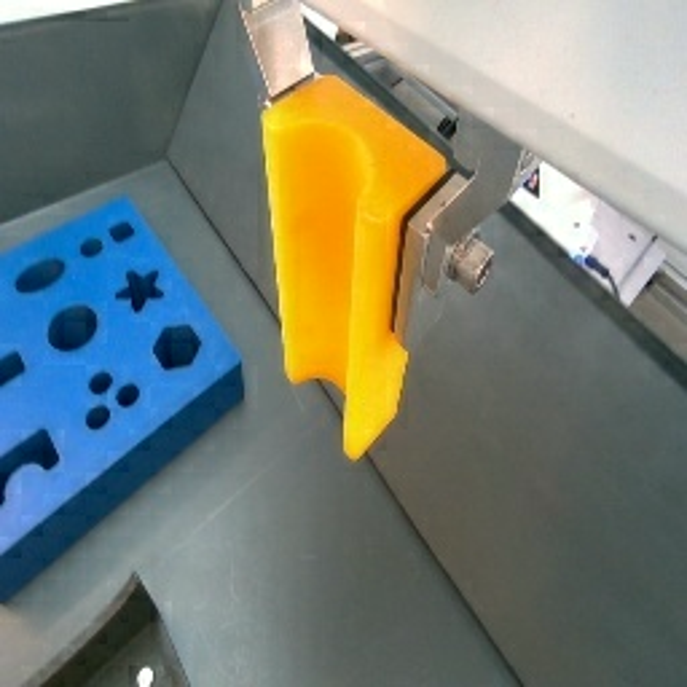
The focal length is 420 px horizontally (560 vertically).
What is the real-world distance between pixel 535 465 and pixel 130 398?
1.155ft

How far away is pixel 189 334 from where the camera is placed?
1.353 feet

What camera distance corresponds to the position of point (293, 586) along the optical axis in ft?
1.166

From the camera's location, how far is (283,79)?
0.402ft

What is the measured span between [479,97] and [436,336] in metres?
0.323

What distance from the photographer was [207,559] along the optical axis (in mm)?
356

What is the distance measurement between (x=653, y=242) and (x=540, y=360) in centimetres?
49.1

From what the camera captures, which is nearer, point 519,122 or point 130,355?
point 519,122

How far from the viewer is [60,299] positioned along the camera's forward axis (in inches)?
15.79

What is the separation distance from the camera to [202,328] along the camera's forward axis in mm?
407

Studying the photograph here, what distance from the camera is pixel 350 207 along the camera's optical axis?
133 millimetres

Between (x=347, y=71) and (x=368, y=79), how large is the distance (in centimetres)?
2.8

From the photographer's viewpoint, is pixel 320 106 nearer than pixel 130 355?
Yes

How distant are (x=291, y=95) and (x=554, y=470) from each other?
1.023 ft

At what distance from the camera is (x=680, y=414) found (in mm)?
297

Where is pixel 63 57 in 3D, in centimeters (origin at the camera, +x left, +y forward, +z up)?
(31.2, 47.4, 24.5)

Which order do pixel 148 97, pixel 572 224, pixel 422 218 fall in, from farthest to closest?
pixel 148 97 > pixel 572 224 > pixel 422 218

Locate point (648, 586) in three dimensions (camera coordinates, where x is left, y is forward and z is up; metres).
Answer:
(-0.225, 0.299, -0.132)

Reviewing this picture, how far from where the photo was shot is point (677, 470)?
29.5 cm

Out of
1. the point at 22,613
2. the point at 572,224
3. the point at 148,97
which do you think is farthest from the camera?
the point at 148,97

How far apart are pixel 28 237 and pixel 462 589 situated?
560 millimetres

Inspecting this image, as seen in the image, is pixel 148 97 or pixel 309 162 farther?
pixel 148 97

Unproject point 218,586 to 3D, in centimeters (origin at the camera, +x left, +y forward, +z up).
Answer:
(9.7, 34.7, -15.2)
